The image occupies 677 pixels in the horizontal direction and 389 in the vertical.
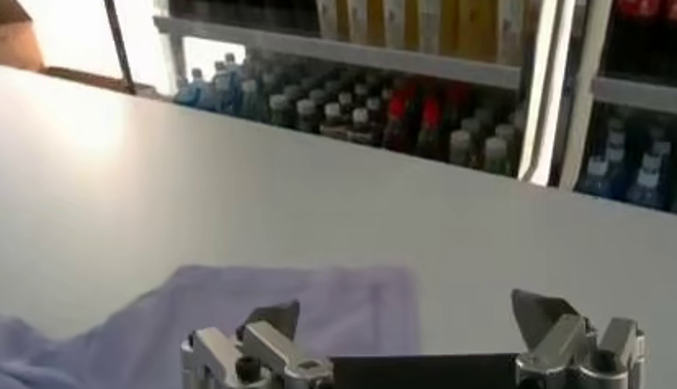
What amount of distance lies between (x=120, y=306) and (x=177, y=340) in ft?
0.172

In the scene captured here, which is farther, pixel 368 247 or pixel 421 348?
pixel 368 247

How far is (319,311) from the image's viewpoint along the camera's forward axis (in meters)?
0.321

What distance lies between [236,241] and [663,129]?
894 mm

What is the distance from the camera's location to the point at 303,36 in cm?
109.0

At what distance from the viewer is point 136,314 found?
13.05 inches

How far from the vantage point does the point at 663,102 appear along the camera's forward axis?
0.771 m

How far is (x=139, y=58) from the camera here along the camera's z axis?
2454 millimetres

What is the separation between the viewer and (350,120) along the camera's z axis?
1150mm

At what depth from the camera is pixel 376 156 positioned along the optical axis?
48.2 cm

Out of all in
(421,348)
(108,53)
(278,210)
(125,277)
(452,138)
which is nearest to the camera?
(421,348)

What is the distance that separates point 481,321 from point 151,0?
7.474ft

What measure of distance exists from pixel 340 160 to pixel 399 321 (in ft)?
0.655

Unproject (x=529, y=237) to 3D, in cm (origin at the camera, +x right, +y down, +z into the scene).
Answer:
(13.2, 3.0, 36.5)

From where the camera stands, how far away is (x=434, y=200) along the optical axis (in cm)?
41.5

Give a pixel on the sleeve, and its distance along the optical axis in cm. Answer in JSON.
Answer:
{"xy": [332, 312], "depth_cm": 31.9}

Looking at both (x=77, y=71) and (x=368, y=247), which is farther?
(x=77, y=71)

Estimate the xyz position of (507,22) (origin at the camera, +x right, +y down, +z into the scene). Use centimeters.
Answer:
(28.0, -28.5, 86.8)
